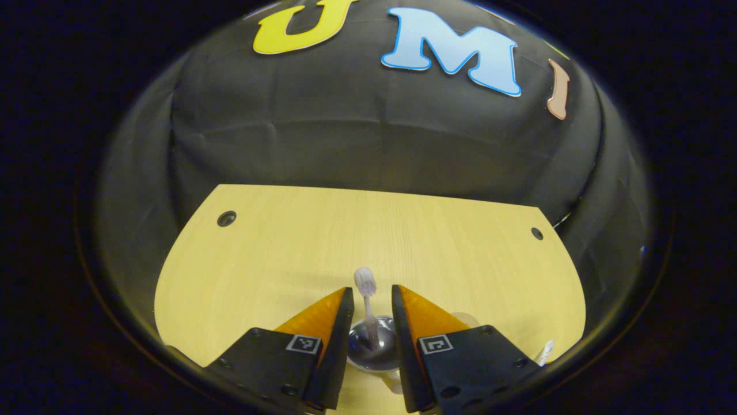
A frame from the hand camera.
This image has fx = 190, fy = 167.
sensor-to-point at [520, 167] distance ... 443mm
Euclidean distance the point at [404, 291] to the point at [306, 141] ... 482mm
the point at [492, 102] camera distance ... 337mm
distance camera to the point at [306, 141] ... 458mm
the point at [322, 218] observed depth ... 380mm
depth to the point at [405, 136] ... 436mm
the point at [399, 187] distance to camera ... 529mm
